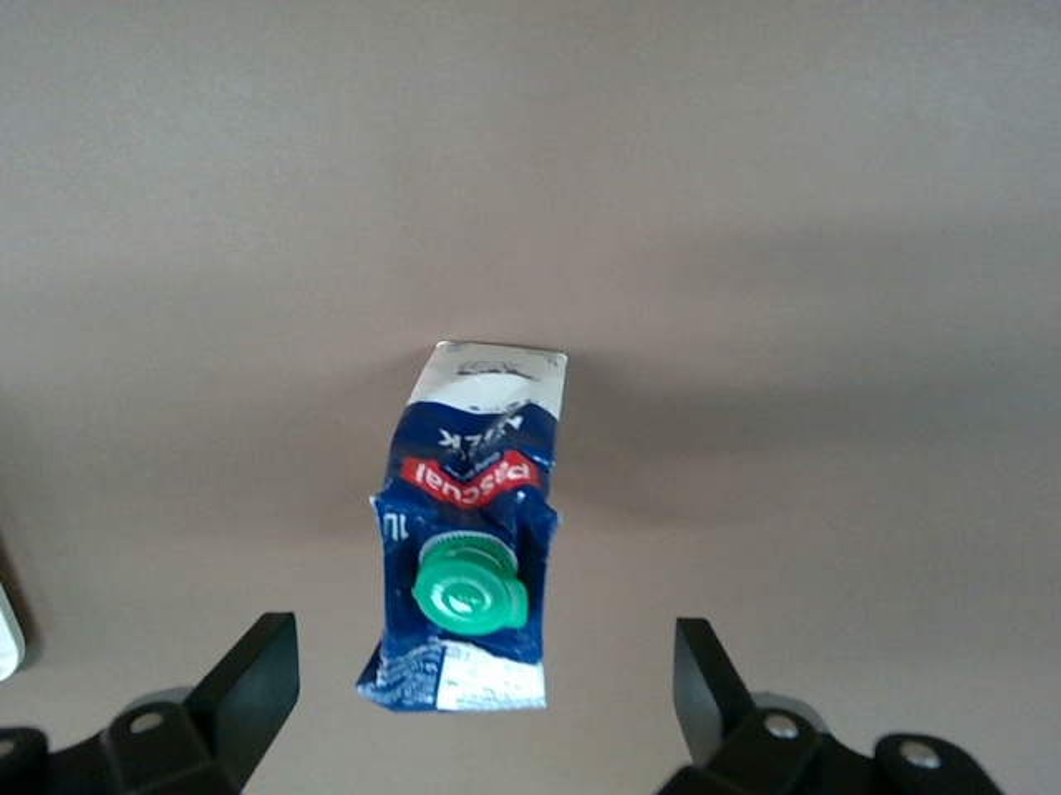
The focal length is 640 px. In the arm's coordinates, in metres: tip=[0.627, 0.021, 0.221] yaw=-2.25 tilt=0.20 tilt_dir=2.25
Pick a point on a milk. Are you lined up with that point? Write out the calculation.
Milk: at (474, 547)
Going straight down, the gripper lands at: (500, 579)
Offset right in the picture ≈ -0.007 m
Offset up in the picture ≈ 0.006 m
Picture right, in the arm's axes = (cos(yaw), sin(yaw)) = (cos(-2.25), sin(-2.25)) = (-0.628, -0.778)
Picture up, in the arm's axes = (-sin(yaw), cos(yaw)) = (0.778, -0.628)
Move = offset right × picture right + offset up × picture up = -0.007 × (-0.628, -0.778) + 0.006 × (0.778, -0.628) = (0.009, 0.002) m
Target = tip + move = (0.627, 0.021) + (0.009, 0.002) = (0.636, 0.023) m
Length of the move = √(0.009² + 0.002²) = 0.009 m
Lined up (within 0.02 m)? 0.009 < 0.02, so yes
